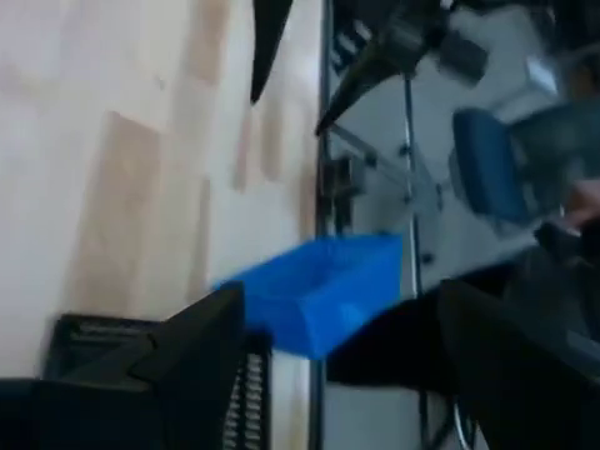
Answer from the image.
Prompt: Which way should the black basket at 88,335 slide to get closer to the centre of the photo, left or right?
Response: right

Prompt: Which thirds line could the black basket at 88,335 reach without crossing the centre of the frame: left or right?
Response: left

